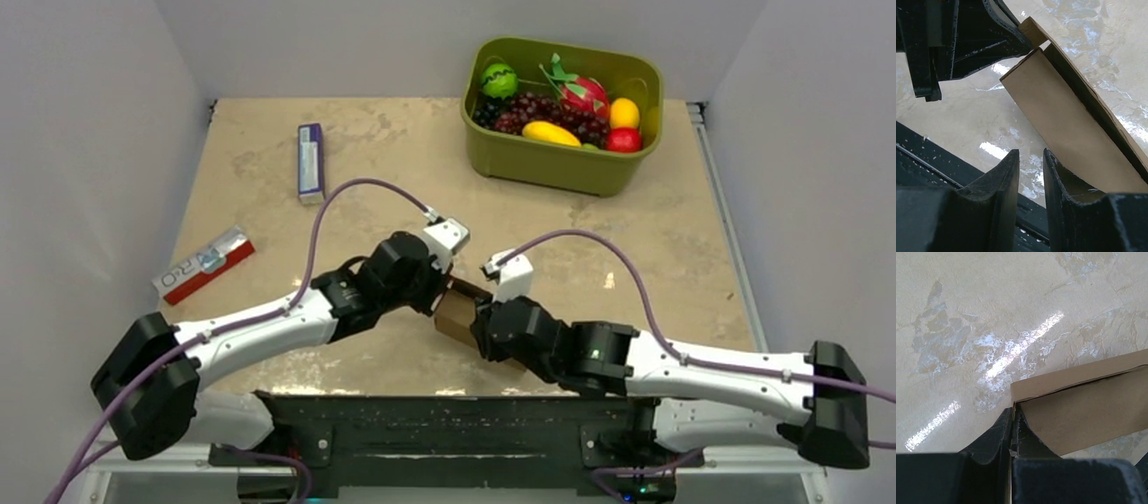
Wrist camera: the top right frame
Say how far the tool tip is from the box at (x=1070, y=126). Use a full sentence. The distance separating the box at (x=1070, y=126) from the fingertips is 2 in.
